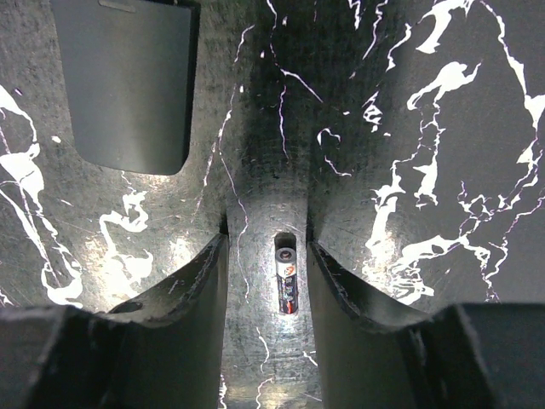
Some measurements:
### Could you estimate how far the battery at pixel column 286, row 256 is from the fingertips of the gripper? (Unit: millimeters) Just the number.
7

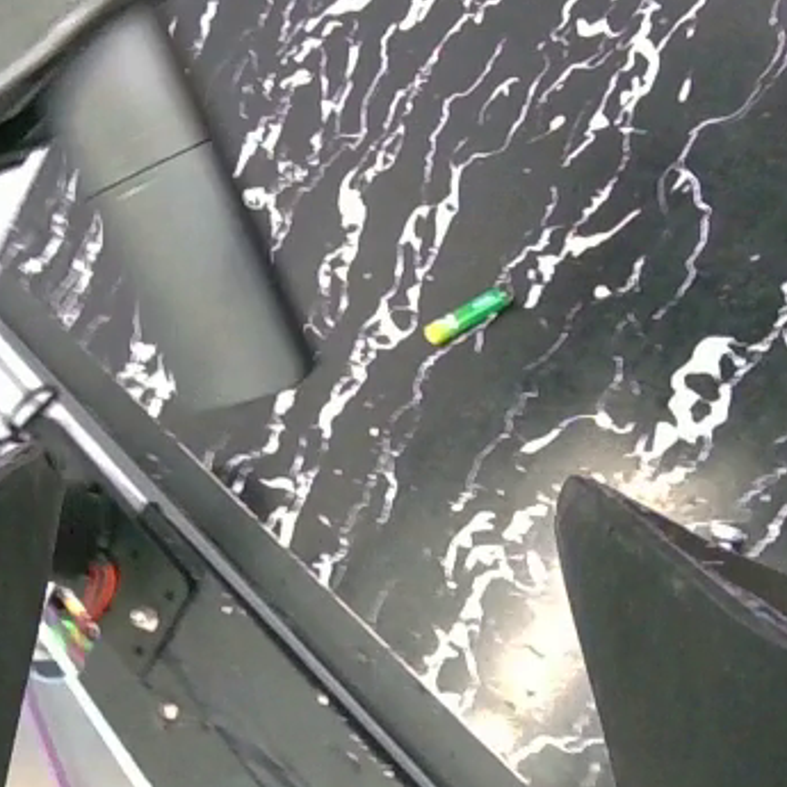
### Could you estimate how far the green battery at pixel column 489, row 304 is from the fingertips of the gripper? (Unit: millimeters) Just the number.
295

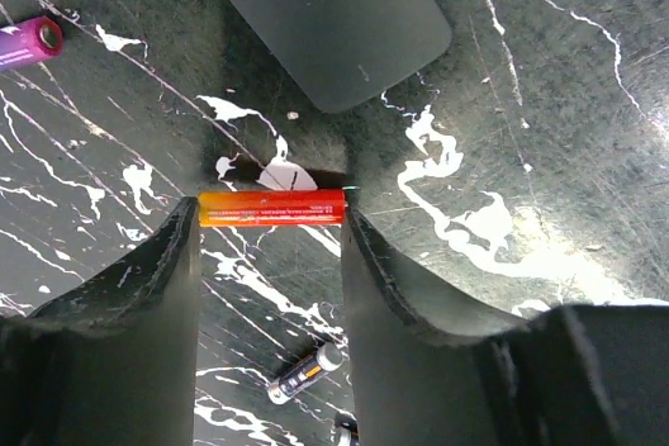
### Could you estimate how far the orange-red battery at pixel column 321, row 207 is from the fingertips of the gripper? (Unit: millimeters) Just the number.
13

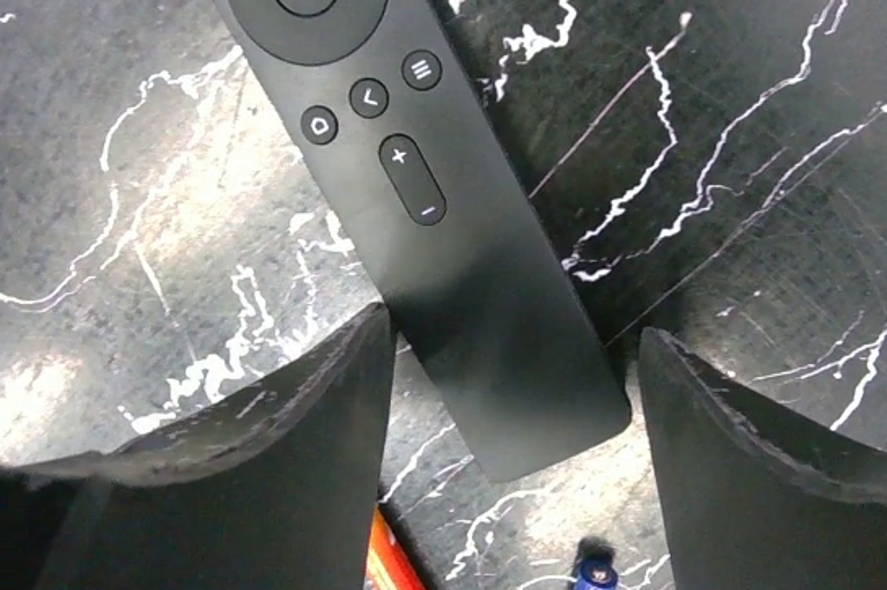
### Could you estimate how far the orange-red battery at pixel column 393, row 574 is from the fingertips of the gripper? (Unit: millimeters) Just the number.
71

